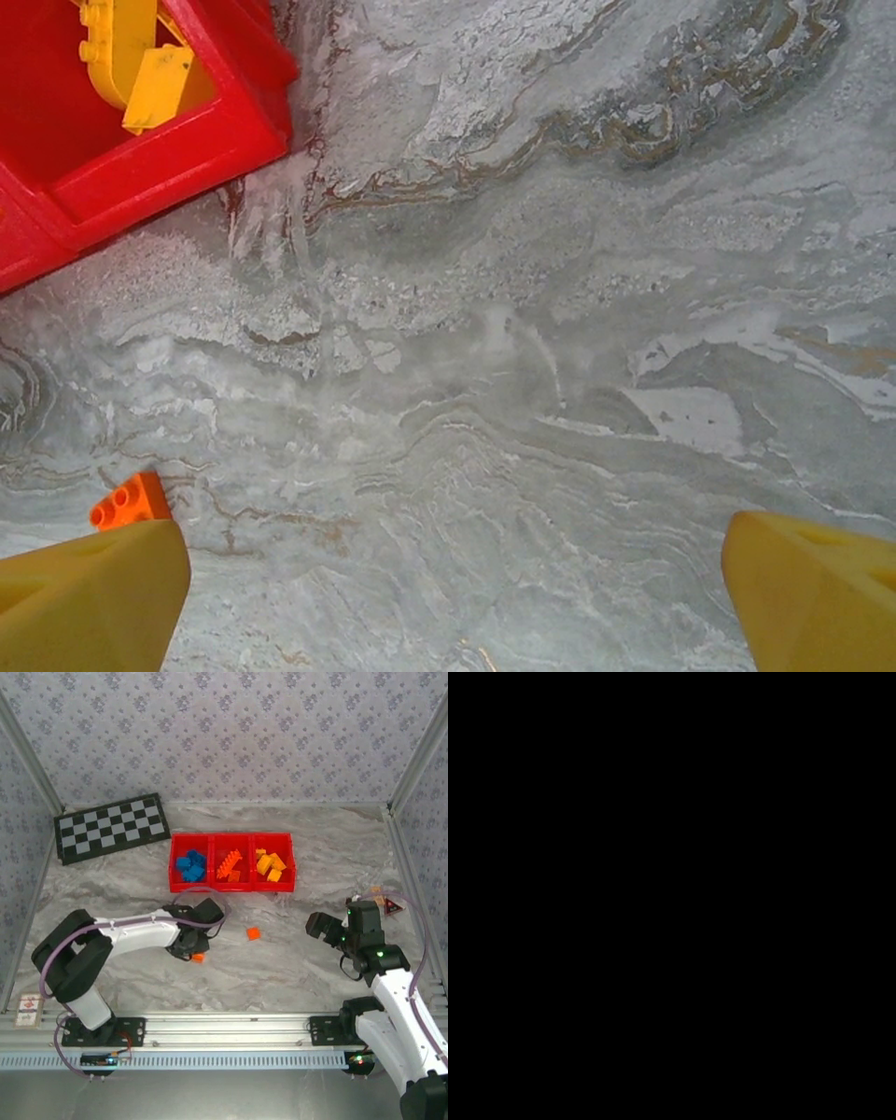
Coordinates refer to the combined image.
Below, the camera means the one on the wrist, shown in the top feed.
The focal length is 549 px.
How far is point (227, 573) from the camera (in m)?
0.22
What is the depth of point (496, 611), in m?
0.18
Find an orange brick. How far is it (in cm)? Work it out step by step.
Location: (131, 498)
Edges: (94, 507), (164, 493)
Size in pixels = √((164 − 94)² + (507 − 493)²) = 71 px
Actual size ≈ 3.0 cm
Distance = focal length × actual size ÷ size in pixels = 549 × 3.0 ÷ 71 = 23.2 cm
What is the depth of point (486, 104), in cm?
21.5
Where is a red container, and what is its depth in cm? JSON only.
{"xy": [155, 159], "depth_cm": 22.0}
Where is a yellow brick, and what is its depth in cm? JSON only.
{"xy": [134, 58], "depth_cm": 25.6}
